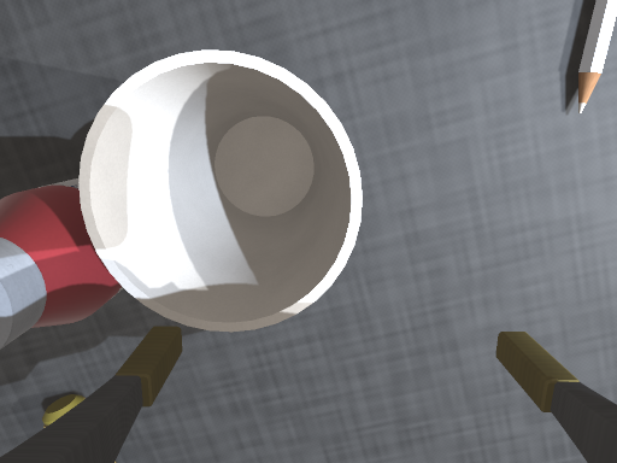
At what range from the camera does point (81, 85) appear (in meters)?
0.202

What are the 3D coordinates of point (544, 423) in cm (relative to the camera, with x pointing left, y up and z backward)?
(-13.4, -11.0, -24.1)

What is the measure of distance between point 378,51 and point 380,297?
12.2 centimetres

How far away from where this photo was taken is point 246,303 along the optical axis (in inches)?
5.27

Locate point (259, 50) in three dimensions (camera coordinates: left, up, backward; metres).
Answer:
(0.023, 0.084, -0.195)

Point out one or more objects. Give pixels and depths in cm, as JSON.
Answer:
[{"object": "bottle", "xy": [48, 262], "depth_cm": 11.8}, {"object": "cup", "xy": [221, 191], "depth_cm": 20.7}]

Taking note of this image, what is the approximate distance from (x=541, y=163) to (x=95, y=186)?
0.637ft

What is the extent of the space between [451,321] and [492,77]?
124mm

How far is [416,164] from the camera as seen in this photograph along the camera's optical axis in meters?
0.206

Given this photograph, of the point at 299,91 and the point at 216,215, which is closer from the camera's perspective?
the point at 299,91

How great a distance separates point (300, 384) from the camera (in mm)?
239

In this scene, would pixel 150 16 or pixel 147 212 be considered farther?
pixel 150 16

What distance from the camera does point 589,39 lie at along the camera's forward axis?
18.4cm

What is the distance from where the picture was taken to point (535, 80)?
19.5 cm

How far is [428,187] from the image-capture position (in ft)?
0.686

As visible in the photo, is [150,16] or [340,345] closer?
[150,16]

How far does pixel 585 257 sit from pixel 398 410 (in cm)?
12.9

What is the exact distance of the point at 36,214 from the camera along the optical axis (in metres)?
0.123
